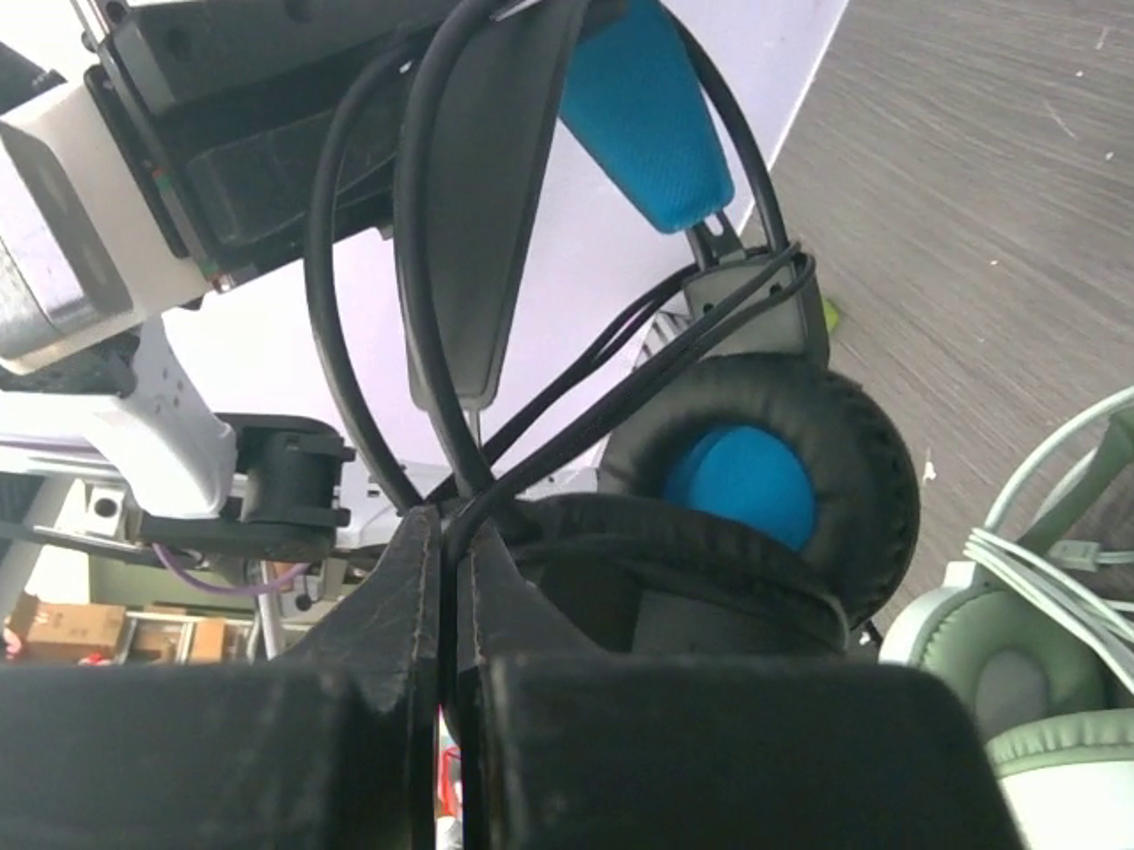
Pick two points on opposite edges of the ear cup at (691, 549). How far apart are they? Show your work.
Physical size ≈ 2.2 cm
Edges: (679, 593), (702, 514)
Apparent size = √((702 − 679)² + (593 − 514)²) = 82 px
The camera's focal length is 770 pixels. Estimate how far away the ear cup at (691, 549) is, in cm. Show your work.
Depth = focal length × physical size / apparent size = 770 × 2.2 / 82 = 20.7 cm
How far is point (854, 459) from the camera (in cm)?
23.6
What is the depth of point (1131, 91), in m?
0.382
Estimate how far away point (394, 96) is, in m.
0.195
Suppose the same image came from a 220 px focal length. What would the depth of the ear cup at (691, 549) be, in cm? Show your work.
Depth = focal length × physical size / apparent size = 220 × 2.2 / 82 = 5.9 cm
